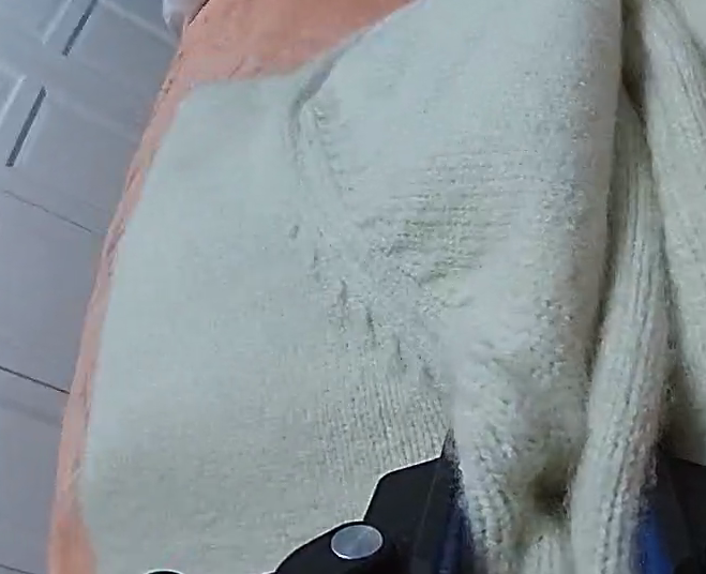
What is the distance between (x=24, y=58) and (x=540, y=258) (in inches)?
73.17

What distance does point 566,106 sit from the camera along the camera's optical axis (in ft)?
0.414

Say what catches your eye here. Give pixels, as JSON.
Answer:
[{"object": "sweater", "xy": [510, 218]}]

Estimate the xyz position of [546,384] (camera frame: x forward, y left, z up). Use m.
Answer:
(0.104, -0.031, -0.016)

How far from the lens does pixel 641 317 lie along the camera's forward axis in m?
0.104

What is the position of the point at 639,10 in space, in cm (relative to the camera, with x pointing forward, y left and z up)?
(14.0, -6.6, 6.8)

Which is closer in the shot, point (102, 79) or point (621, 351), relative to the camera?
point (621, 351)

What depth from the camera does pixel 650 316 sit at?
0.341 ft

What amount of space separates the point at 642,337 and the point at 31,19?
197.4cm

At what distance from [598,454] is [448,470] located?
24 millimetres

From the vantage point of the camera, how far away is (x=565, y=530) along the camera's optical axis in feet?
0.308

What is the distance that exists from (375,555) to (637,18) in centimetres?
13.1

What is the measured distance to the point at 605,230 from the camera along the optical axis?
0.116 m

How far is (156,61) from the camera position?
1.890 metres

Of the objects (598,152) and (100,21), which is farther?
(100,21)

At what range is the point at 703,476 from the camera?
0.283 ft

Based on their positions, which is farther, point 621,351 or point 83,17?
point 83,17

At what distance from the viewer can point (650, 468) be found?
9.1cm
